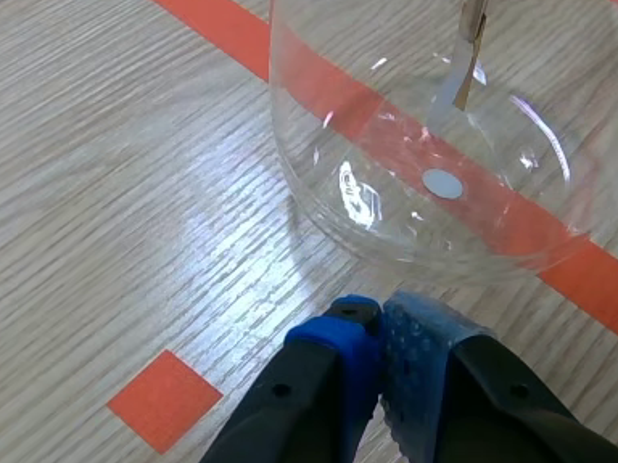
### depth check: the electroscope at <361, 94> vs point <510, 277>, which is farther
the electroscope at <361, 94>

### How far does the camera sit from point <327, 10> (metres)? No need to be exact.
0.23 metres

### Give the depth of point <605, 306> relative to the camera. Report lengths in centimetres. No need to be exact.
16 centimetres

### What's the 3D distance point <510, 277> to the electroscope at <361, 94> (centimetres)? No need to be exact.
8 centimetres

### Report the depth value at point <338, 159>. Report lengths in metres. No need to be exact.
0.19 metres

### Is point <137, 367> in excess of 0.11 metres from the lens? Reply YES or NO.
YES

